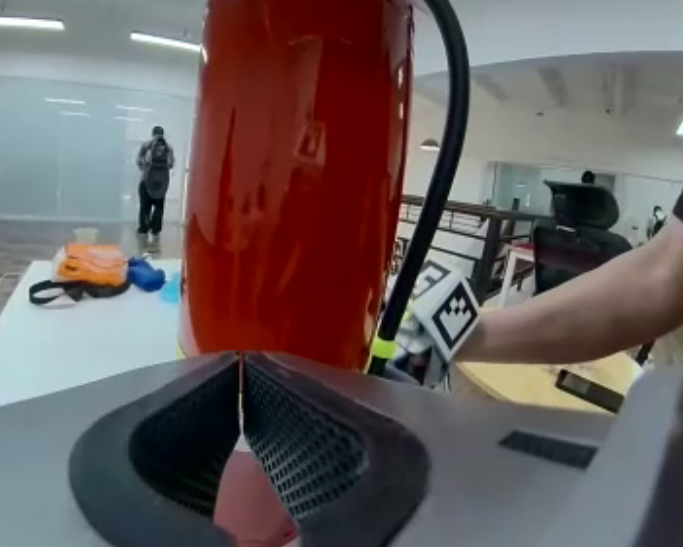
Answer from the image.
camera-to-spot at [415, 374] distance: 0.3 m
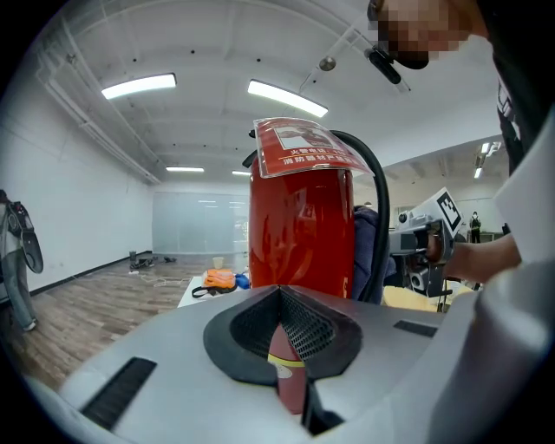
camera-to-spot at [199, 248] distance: 4.4 m
